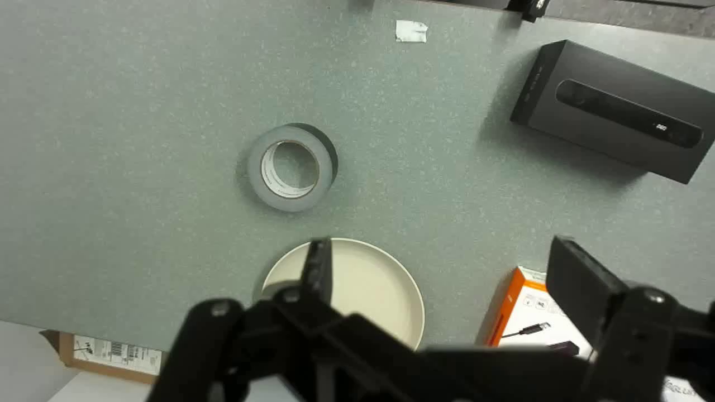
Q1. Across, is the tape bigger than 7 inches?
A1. nope

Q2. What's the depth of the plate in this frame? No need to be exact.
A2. 25 inches

